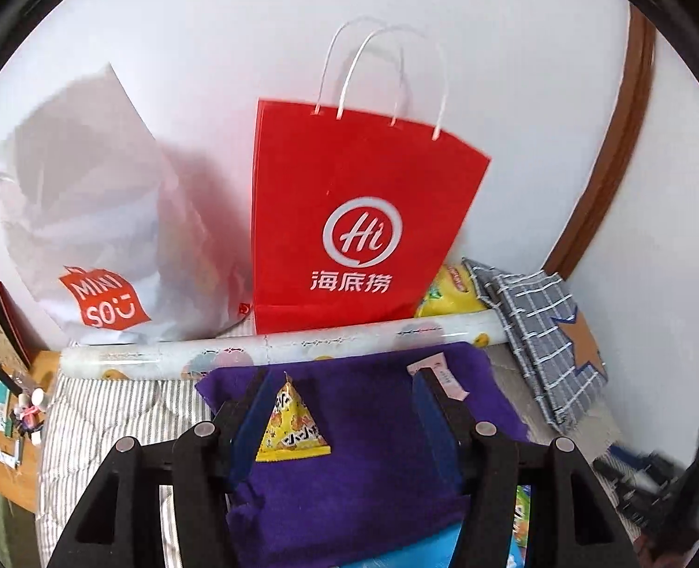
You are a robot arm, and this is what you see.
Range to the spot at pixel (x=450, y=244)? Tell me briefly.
32.5 cm or so.

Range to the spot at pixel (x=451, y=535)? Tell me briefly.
15.3 cm or so.

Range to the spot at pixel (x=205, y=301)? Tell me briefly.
28.5 cm or so.

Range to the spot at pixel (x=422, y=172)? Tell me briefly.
25.7 cm or so.

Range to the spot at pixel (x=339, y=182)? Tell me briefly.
25.1 cm or so.

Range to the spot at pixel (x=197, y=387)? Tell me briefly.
23.9 cm or so.

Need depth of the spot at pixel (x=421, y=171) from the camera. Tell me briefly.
The camera is 25.7 cm from the spot at pixel (x=421, y=171).

